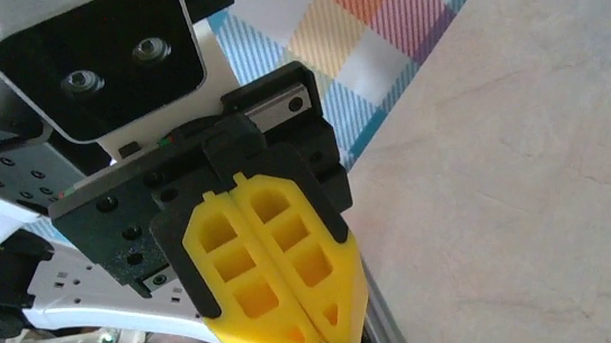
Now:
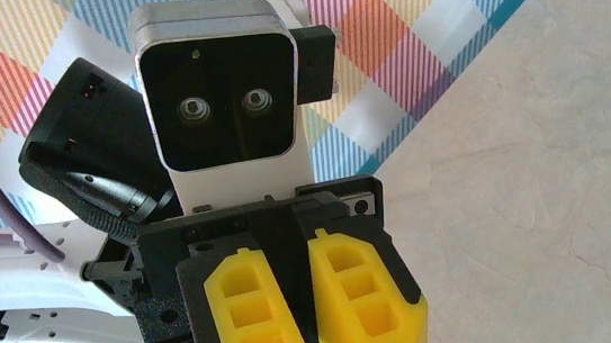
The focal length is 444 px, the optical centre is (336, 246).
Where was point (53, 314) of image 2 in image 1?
[76, 281]
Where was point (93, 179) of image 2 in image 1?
moved
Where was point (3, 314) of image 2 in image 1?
[28, 284]
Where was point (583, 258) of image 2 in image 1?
[594, 177]
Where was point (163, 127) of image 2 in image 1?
moved
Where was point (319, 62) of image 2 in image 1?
moved
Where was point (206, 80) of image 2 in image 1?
moved
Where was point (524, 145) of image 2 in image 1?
[529, 71]
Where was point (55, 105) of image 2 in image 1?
moved
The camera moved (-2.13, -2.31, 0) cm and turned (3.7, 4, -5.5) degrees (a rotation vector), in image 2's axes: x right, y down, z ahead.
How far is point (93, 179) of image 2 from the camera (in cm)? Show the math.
Match in image 1: it moved, so can't triangulate
Depth ≈ 19.6 cm
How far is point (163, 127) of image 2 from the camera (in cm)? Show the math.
Match in image 1: it moved, so can't triangulate
Depth ≈ 14.2 cm
